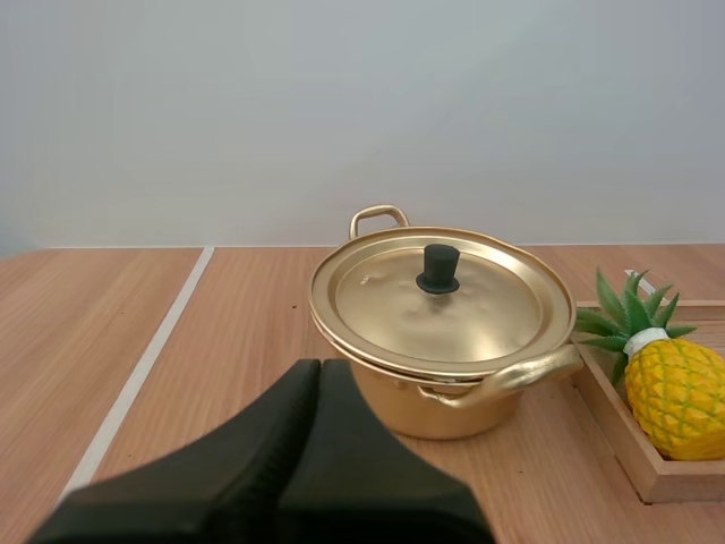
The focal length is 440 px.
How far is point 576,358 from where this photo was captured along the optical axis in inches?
8.21

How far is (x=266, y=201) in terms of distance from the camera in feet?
1.549

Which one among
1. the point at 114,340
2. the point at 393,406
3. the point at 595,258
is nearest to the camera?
the point at 393,406

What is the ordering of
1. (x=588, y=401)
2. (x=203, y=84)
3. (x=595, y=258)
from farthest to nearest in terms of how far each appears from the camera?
1. (x=595, y=258)
2. (x=203, y=84)
3. (x=588, y=401)

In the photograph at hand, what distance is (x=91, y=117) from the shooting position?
0.421 meters

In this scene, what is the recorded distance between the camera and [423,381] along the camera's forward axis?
22.5 centimetres

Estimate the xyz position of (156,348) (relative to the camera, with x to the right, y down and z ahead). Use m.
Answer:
(-0.167, 0.065, 0.347)

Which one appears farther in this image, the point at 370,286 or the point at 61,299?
the point at 61,299

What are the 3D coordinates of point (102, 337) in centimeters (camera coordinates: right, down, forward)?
(-21.7, 5.9, 35.8)

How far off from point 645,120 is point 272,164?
382 millimetres

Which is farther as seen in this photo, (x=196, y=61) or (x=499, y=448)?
(x=196, y=61)

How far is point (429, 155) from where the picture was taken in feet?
1.492

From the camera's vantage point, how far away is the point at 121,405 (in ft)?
0.973

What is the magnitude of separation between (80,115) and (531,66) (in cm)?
43.2

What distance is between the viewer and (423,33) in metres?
0.397

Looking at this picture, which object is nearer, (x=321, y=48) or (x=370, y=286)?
(x=370, y=286)

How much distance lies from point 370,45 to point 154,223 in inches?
11.52

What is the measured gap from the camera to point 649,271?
0.459 metres

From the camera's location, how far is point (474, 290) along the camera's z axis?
0.937ft

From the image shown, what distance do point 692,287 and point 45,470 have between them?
54.7cm

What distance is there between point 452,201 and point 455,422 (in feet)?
0.917

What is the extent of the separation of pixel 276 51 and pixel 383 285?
0.823 feet

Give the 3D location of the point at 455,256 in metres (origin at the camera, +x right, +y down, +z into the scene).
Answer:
(0.055, -0.006, 0.276)
